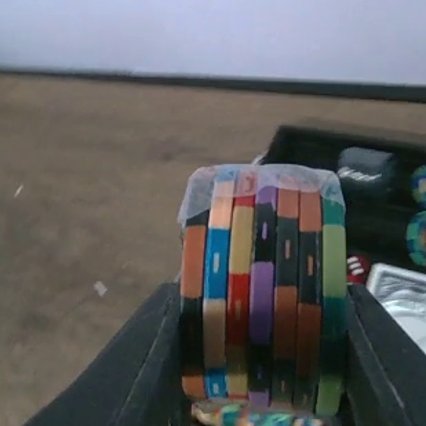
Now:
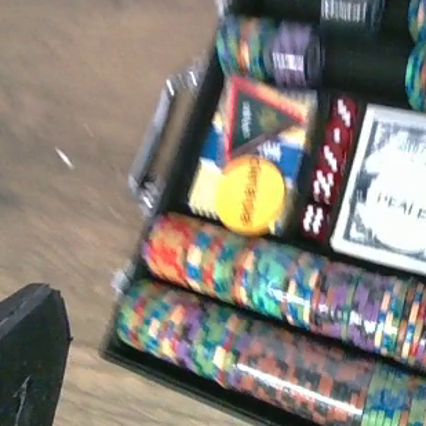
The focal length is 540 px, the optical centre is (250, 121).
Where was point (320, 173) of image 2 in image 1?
hidden
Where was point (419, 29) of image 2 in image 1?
[423, 199]
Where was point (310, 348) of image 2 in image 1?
out of view
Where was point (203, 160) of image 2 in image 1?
hidden
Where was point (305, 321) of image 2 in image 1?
out of view
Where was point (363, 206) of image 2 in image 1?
hidden
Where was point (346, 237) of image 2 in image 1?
hidden
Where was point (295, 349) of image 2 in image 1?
out of view
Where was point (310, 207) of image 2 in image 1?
hidden
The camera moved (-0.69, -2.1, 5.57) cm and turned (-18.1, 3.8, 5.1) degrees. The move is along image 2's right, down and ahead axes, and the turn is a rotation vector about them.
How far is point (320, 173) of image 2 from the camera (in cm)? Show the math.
Same point in image 1: hidden, so can't triangulate
Estimated depth: about 33.7 cm
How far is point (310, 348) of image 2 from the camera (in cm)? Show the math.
Same point in image 1: out of view, so can't triangulate
Estimated depth: about 28.6 cm
